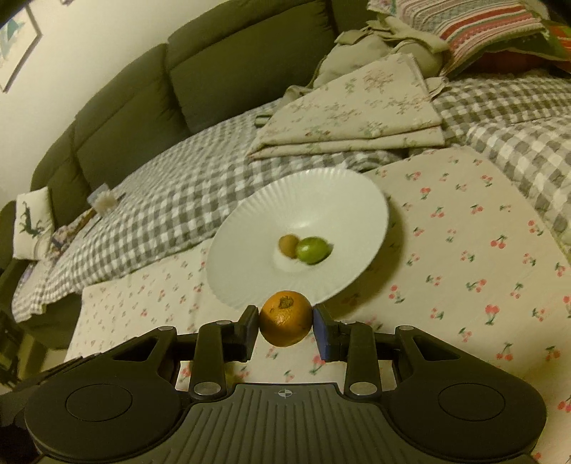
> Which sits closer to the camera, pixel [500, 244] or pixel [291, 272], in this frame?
pixel [500, 244]
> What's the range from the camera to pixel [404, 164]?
0.298 m
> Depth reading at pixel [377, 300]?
0.228 m
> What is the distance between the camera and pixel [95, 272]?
0.478 m
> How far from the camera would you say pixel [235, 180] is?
0.403 m
